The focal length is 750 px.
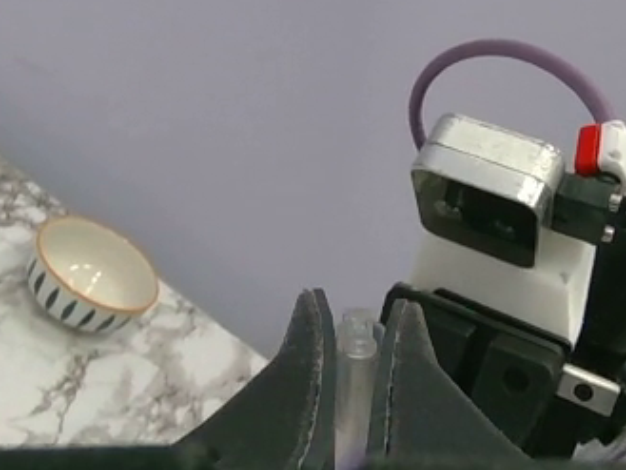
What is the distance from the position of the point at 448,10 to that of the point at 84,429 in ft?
1.65

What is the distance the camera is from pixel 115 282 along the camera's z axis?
2.305 feet

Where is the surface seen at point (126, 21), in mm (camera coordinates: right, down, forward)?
(-189, -218, 784)

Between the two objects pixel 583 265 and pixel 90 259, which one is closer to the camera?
pixel 583 265

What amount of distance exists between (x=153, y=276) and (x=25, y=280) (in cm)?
10.6

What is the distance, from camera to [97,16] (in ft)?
2.58

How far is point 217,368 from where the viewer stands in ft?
2.48

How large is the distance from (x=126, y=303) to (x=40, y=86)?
0.28 meters

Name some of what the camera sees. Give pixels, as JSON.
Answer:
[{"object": "clear cap", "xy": [354, 332]}]

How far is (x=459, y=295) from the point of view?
0.24 m

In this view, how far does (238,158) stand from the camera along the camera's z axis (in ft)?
2.66

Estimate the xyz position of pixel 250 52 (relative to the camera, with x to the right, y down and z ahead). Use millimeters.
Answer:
(-63, -187, 773)

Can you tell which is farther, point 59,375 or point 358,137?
point 358,137

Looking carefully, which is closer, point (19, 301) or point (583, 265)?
point (583, 265)

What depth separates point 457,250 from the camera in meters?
0.24

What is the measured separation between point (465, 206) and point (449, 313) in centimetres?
3.5

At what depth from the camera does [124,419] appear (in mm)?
626

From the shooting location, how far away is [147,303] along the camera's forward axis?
67.3 centimetres
